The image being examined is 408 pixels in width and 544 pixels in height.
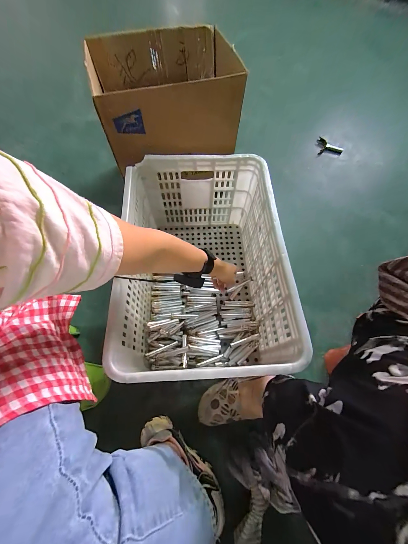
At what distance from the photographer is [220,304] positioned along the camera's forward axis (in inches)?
26.76

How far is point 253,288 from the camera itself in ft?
2.197

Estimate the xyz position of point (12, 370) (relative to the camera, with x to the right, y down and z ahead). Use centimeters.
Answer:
(-22.2, 11.4, 25.6)

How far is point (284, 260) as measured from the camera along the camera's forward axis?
17.94 inches

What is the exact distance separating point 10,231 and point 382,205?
43.82 inches

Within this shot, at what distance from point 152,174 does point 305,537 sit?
938mm

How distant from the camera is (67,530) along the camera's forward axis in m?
0.156

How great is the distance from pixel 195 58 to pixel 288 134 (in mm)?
1075

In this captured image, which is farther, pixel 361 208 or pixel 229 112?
pixel 361 208

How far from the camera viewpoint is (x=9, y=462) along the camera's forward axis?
0.599ft

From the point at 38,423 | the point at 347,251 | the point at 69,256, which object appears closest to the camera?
the point at 69,256

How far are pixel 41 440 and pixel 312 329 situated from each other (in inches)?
26.94

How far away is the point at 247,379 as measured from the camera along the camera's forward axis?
1.862 feet

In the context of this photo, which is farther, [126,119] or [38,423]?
[126,119]

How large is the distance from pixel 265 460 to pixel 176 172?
75.3 cm

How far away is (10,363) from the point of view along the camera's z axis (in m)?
0.262

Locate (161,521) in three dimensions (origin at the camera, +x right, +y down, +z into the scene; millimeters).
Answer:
(-44, 256, 226)

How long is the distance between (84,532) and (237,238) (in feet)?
2.396

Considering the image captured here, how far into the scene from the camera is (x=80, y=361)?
356mm

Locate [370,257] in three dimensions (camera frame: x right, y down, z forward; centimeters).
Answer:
(57.4, -5.1, 75.8)

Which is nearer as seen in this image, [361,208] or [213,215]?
[213,215]

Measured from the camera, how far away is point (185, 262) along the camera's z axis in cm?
41.5

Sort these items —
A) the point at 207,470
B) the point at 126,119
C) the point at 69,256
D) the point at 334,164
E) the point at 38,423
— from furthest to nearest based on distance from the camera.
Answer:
the point at 334,164 > the point at 126,119 > the point at 207,470 > the point at 38,423 > the point at 69,256
